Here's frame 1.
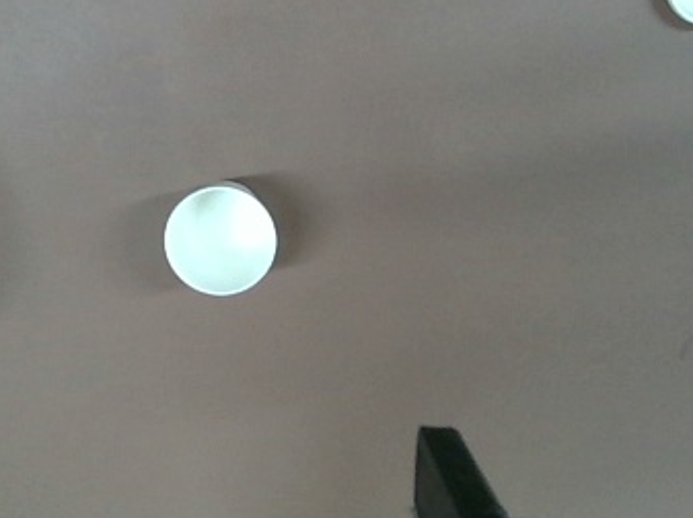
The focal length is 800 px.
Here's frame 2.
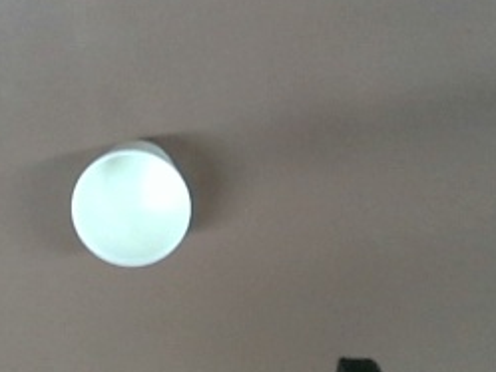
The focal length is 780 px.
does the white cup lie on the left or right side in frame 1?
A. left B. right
A. left
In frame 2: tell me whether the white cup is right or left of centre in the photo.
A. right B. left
B. left
